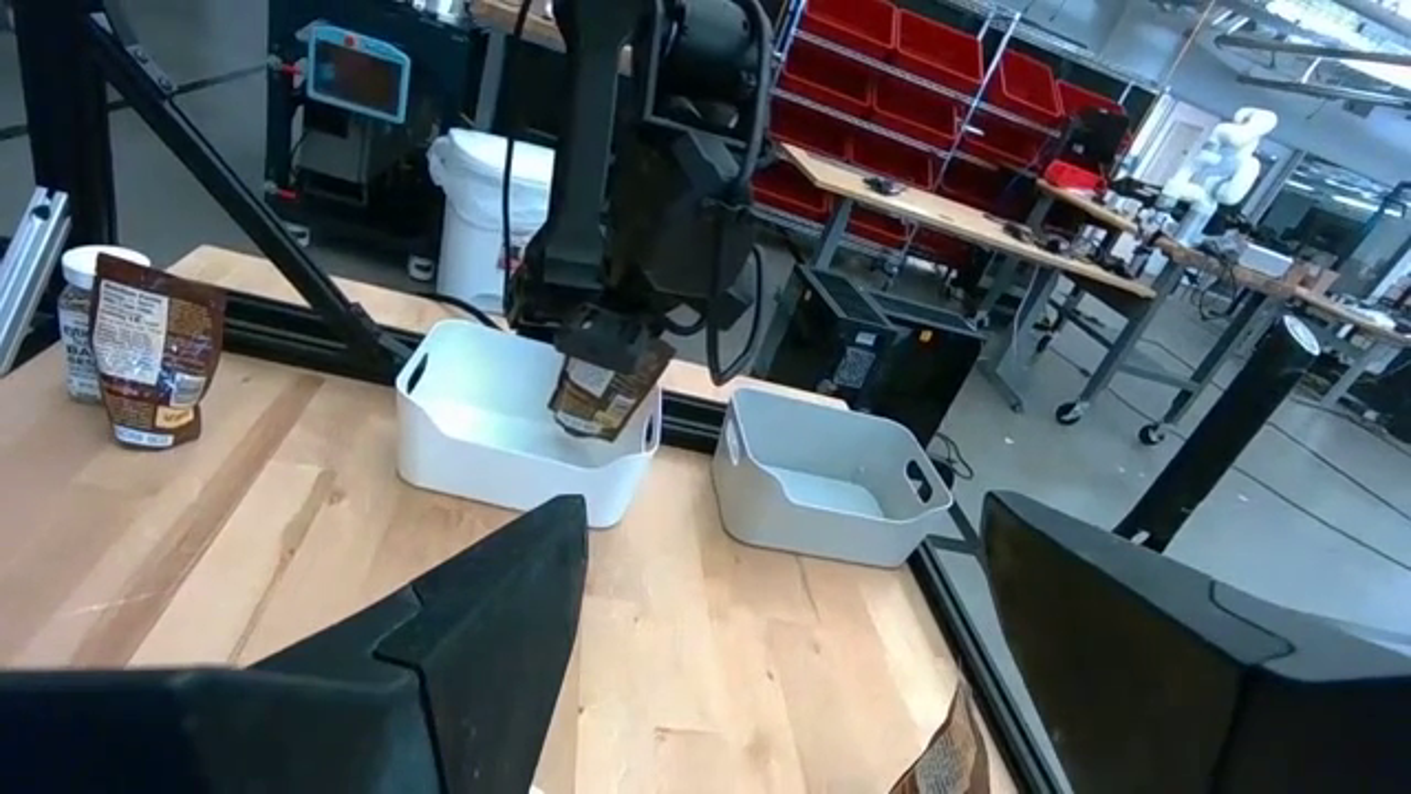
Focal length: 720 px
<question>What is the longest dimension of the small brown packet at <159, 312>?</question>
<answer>About 4.7 inches.</answer>
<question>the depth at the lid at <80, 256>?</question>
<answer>Maybe 18.2 inches.</answer>
